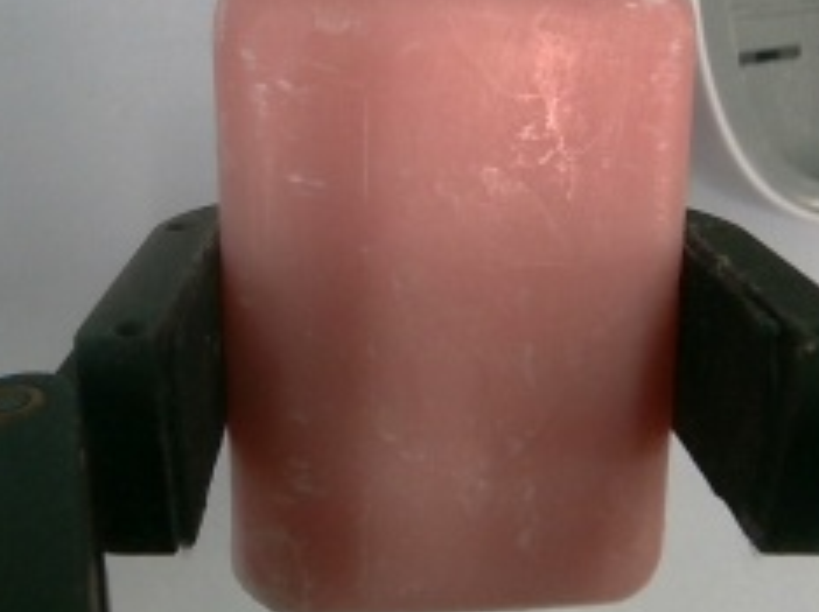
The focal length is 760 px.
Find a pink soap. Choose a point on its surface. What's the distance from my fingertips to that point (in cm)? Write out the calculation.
Where the fingertips would meet: at (440, 267), depth ≈ 11.2 cm
Pink soap: at (453, 285), depth ≈ 8.2 cm
Ahead = object depth − fingertip depth = 8.2 − 11.2 = -3.0 cm
Right of the fingertips ≈ -0.1 cm
Down from the fingertips ≈ 0.0 cm
Distance = √(ahead² + right² + down²) = √((-3.0)² + (-0.1)² + 0.0²) = 3.0 cm
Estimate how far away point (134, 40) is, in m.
0.162
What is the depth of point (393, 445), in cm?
8.5
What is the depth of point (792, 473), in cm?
7.2
